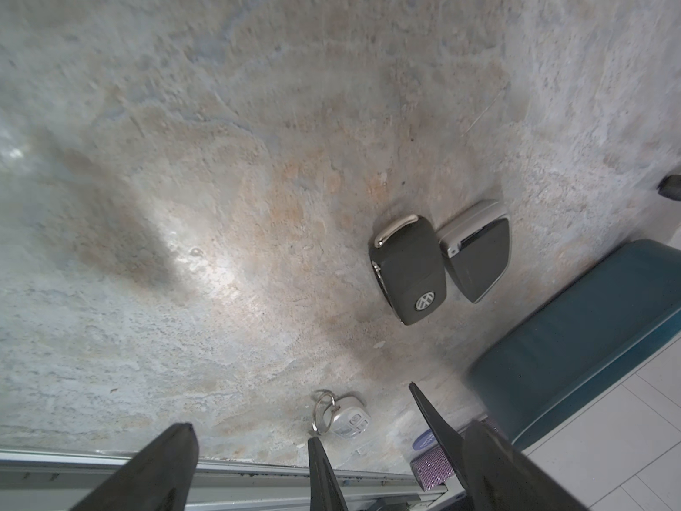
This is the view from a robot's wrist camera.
Depth comparison of the point at (529, 311) and the point at (541, 394): the farther is the point at (529, 311).
The scene depth at the point at (215, 354) is one hundred thirty-four millimetres.
The point at (562, 145) appears at a camera distance of one hundred sixty-eight millimetres.
The distance between the camera and the point at (574, 492) comes out to six hundred forty-nine millimetres.
